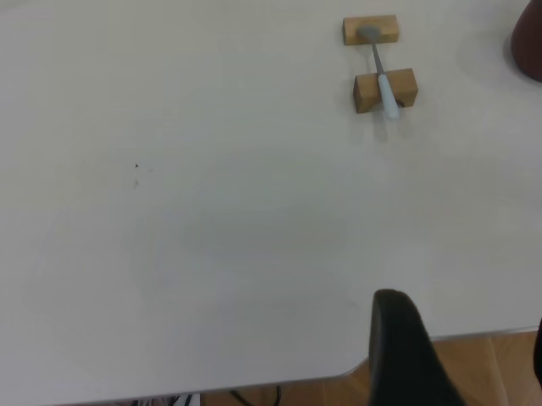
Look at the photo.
Which is nearer to the camera, would you say: the spot at pixel column 124, row 327 or the spot at pixel column 246, row 113? -> the spot at pixel column 124, row 327
Which is nearer to the camera, would you say: the spot at pixel column 346, row 212 or the spot at pixel column 141, row 43? -> the spot at pixel column 346, row 212
Tell me the distance from the camera to the spot at pixel column 418, row 235. A rough figure will do. -> around 50cm
How far is the spot at pixel column 467, row 119 from where the picture was taken? A rough figure will do. -> around 55cm
how far between the spot at pixel column 418, row 235 and the spot at pixel column 346, row 212
A rough figure will do. -> around 7cm
What's the range from the camera to the spot at pixel column 32, row 135? A rough figure will do. -> around 56cm
What is the distance between the spot at pixel column 32, row 135 and the spot at pixel column 246, row 113, measured point to point? A rough figure will do. -> around 23cm
how far is it the spot at pixel column 124, row 327 to the spot at pixel column 467, row 119
A rough figure will do. -> around 40cm
